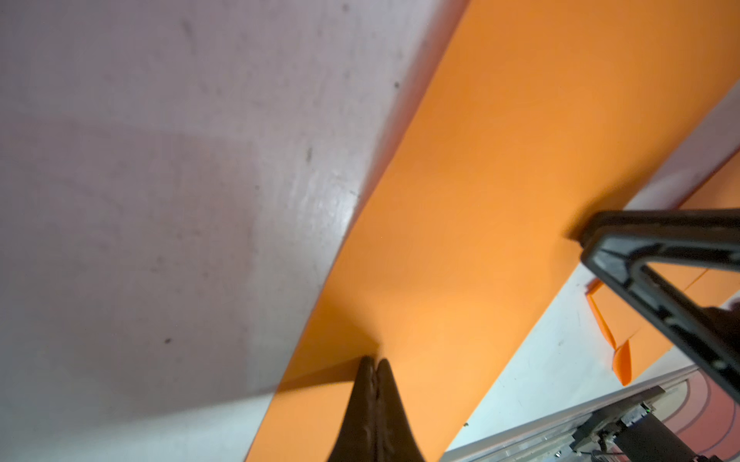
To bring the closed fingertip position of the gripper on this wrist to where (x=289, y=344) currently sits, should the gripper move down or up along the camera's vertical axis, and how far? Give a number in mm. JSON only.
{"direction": "up", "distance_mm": 18}

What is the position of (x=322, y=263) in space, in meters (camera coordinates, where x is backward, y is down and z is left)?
(-0.067, 0.009, 0.013)

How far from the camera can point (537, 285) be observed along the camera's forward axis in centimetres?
10.9

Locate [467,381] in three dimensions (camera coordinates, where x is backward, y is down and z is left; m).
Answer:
(-0.132, 0.074, -0.049)

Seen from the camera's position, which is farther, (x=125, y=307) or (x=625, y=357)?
(x=625, y=357)

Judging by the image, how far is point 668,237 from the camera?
8.5 centimetres

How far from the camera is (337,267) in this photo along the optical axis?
2.76 inches

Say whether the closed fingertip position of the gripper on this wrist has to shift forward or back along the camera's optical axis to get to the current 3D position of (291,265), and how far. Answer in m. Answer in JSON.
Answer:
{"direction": "back", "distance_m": 0.031}

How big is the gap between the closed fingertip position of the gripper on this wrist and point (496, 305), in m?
0.056

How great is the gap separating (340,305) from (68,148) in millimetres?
62

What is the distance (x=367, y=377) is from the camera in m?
0.082

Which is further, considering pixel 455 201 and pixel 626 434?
pixel 626 434

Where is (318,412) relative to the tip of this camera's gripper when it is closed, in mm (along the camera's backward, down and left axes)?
(-3, 16, 20)

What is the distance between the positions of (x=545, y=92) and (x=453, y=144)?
2.6 centimetres

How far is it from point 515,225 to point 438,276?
0.030 meters

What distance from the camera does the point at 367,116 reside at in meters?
0.053

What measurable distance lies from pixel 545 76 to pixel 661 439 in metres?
0.508

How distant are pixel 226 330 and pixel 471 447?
21.9 cm

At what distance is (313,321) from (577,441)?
1.477ft

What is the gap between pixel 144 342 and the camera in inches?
2.34

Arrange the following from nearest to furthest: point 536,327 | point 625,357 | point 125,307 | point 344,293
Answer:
point 125,307, point 344,293, point 536,327, point 625,357

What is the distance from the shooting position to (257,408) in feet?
0.281

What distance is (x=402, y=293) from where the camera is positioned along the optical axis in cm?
8.4

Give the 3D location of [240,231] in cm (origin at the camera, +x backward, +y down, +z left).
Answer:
(-5.5, 0.1, 2.8)

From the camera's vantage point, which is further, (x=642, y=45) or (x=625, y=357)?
(x=625, y=357)

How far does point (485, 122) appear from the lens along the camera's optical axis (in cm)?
6.3

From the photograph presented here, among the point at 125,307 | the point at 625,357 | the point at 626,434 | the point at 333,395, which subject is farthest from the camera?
the point at 626,434
